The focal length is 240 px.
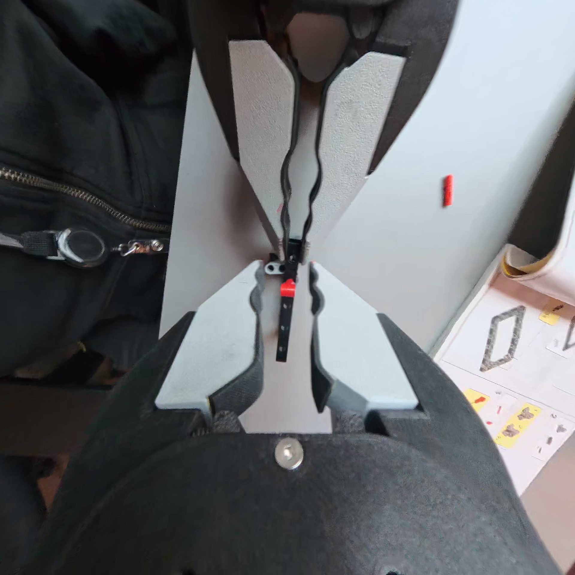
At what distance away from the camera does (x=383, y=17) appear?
0.268 ft

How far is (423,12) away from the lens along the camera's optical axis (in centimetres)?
7.9

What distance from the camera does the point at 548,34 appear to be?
0.566 ft

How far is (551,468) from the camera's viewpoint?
0.282 m

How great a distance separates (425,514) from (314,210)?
0.114m

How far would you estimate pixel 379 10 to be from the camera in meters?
0.081

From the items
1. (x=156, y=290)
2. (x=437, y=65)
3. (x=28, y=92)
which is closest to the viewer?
(x=437, y=65)

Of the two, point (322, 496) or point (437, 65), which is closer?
point (322, 496)

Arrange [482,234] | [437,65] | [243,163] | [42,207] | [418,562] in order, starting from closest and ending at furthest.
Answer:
1. [418,562]
2. [437,65]
3. [243,163]
4. [42,207]
5. [482,234]

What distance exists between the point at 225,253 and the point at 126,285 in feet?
0.362

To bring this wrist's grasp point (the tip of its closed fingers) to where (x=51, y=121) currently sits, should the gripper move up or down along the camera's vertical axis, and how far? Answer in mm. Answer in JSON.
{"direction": "up", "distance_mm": 95}

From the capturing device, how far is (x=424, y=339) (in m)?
0.234

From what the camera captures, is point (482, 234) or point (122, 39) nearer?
point (122, 39)

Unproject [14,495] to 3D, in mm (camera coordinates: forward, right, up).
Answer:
(580, -655, -500)

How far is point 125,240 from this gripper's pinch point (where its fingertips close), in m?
0.149

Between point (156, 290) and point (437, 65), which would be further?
point (156, 290)

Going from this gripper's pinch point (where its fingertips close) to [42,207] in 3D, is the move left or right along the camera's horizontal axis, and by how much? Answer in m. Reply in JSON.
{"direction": "left", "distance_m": 0.174}

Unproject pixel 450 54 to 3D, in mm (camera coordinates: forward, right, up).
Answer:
(174, 118, 168)

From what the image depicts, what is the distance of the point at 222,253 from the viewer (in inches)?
8.13

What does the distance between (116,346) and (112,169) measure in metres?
0.250

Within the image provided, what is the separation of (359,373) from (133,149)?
241mm

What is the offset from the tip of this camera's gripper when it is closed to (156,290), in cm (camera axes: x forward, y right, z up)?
(11.9, -14.7, -1.8)

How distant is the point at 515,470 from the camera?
27.4 cm

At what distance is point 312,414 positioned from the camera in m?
0.251

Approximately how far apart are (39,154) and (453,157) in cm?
29.8

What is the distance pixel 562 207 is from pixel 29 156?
0.403 metres

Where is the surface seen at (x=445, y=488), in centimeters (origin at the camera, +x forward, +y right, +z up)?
(4.5, 3.0, -3.8)
